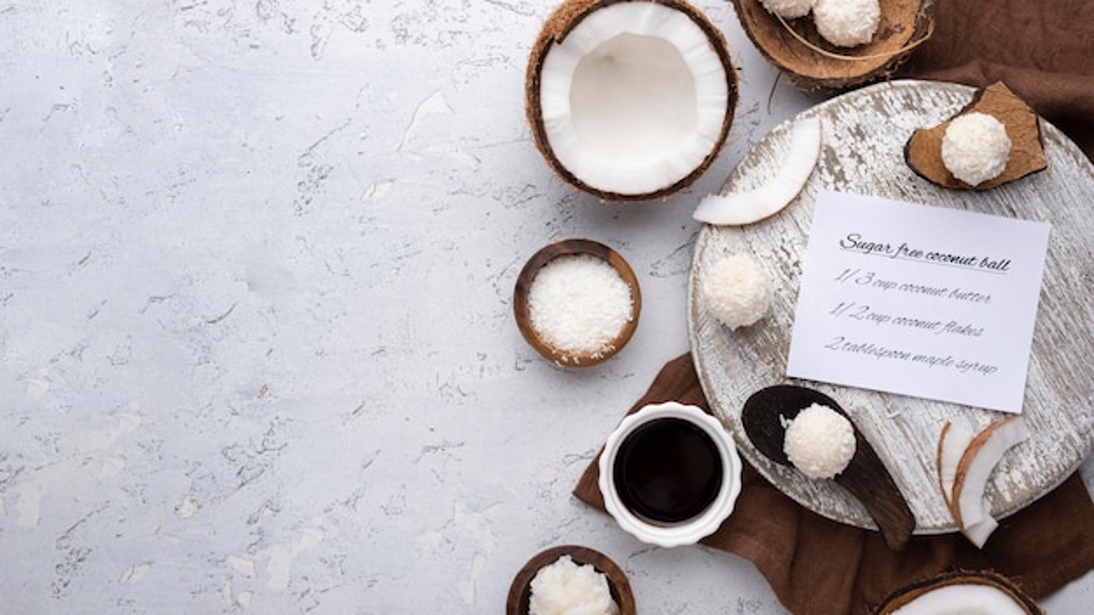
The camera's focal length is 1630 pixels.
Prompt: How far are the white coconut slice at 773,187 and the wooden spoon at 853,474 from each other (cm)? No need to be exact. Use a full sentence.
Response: As the crow flies, the white coconut slice at 773,187 to the wooden spoon at 853,474 is 16 cm.

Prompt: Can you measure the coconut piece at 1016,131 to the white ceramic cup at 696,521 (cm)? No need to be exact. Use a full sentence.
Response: The distance from the coconut piece at 1016,131 to the white ceramic cup at 696,521 is 27 cm.

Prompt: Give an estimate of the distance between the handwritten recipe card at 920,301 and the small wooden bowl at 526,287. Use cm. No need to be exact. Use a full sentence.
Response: The handwritten recipe card at 920,301 and the small wooden bowl at 526,287 sit about 21 cm from each other.

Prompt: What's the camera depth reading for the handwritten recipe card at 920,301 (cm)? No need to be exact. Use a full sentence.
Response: In this image, the depth of the handwritten recipe card at 920,301 is roughly 87 cm.

